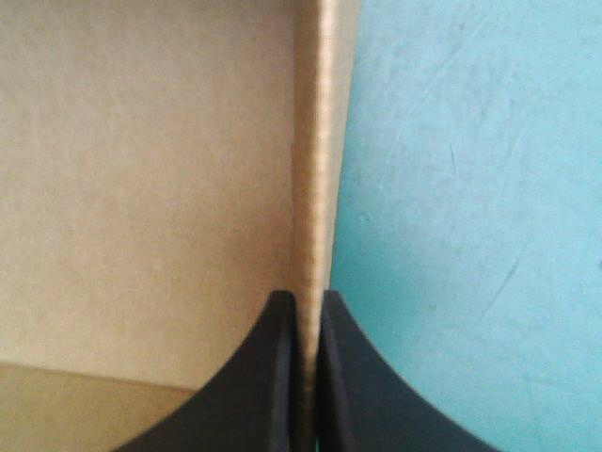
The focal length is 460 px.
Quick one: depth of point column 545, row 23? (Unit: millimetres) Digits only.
194
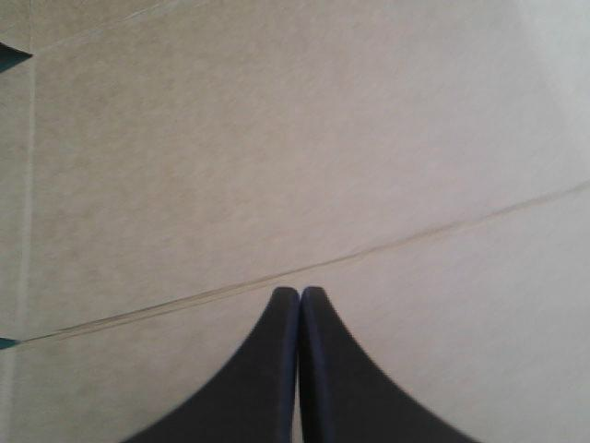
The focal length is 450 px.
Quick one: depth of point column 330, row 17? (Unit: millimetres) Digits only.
320
